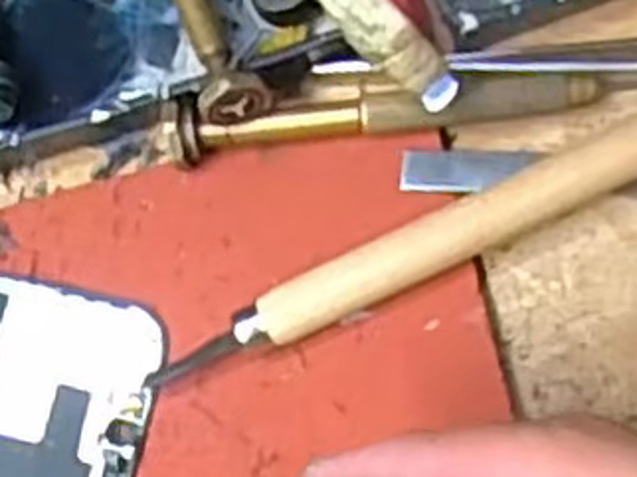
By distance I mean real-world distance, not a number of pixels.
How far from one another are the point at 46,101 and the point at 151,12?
0.031 metres

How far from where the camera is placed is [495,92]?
0.266m

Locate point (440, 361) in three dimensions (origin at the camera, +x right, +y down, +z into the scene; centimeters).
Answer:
(2.5, 2.5, 26.2)

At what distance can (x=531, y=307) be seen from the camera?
0.267 metres

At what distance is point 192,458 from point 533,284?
8.1cm

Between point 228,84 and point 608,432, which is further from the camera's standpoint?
point 228,84

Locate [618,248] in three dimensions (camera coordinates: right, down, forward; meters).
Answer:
(0.063, 0.002, 0.266)

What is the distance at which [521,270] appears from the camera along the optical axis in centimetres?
26.9

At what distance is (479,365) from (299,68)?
7.7cm

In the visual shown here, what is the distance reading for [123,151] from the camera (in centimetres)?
28.9

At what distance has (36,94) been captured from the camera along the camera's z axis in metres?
0.291

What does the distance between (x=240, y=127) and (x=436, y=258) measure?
5.0 cm

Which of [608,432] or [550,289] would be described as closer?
[608,432]

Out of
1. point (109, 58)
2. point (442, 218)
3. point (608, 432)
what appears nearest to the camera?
point (608, 432)

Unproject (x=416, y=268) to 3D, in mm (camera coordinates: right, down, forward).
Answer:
(20, 6, 259)

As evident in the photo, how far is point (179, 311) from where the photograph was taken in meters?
0.273

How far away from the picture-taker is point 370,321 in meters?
0.266

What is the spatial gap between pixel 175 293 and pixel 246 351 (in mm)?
21

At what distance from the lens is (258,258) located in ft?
0.898

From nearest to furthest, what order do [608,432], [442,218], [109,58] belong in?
[608,432] < [442,218] < [109,58]

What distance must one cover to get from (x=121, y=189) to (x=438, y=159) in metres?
0.070

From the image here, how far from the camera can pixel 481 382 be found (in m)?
0.259
